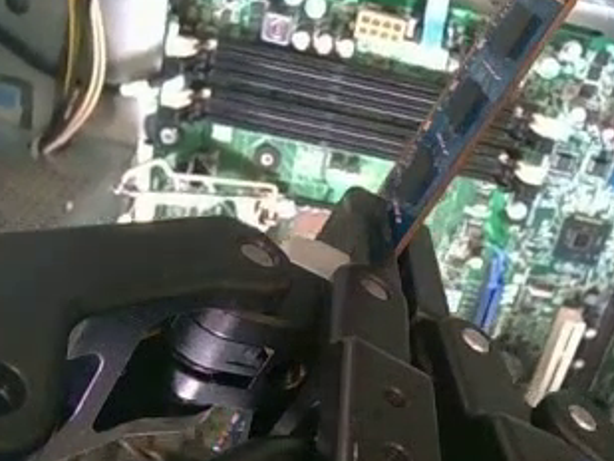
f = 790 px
Looking through the camera, the point at (454,34) is about 319 mm away.
Comparing the point at (72,76) and the point at (265,310), the more distant object is the point at (72,76).
The camera sees the point at (553,14) at a depth of 125 mm.
From the lens, the point at (231,396) is about 109 mm away.
The image puts the point at (593,231) at a depth of 351 mm.
Measured from the camera, the point at (467,281) is 367 mm away.
